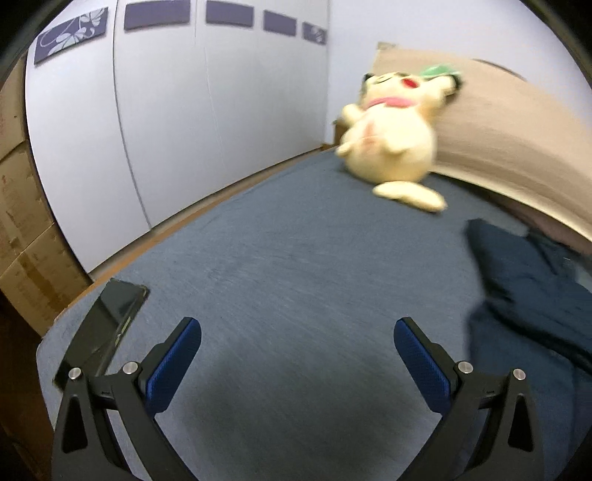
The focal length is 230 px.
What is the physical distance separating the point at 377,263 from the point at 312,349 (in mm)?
123

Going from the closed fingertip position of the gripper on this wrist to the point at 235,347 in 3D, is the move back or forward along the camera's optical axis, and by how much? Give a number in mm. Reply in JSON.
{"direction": "forward", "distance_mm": 35}

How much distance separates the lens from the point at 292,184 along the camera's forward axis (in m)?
0.387

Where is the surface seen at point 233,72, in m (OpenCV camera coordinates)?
(-0.318, -0.946, 0.880)

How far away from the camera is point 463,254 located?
0.833 feet

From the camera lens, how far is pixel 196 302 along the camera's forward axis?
0.197 metres

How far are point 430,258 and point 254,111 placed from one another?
1.291 m

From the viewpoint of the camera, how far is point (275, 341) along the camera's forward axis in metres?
0.171

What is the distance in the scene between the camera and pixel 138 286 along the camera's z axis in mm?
207

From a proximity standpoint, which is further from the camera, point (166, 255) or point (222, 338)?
point (166, 255)

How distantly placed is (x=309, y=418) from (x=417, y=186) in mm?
399

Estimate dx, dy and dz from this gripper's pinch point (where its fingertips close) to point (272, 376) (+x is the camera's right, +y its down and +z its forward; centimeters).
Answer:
(-1.6, 5.6, 1.9)

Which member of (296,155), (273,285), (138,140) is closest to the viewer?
(273,285)

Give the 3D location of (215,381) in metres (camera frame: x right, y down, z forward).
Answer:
(-0.058, 0.096, 0.143)

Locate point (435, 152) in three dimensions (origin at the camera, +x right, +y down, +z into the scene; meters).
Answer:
(0.388, -0.277, 0.492)

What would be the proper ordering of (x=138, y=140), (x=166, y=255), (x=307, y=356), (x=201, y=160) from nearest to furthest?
(x=307, y=356) → (x=166, y=255) → (x=138, y=140) → (x=201, y=160)

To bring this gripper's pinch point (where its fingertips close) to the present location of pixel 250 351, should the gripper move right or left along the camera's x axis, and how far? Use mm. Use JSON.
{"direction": "left", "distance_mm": 34}

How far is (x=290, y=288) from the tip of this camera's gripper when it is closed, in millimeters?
82

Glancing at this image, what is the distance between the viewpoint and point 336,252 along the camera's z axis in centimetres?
25.1

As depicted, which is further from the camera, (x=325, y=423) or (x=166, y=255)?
(x=166, y=255)

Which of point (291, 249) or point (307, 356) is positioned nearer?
point (307, 356)

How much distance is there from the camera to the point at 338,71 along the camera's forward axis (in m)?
1.429

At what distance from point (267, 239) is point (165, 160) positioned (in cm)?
91.5

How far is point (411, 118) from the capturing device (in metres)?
0.349

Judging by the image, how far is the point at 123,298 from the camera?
0.637 ft

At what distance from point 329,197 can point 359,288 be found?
183 millimetres

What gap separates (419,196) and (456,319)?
0.243 metres
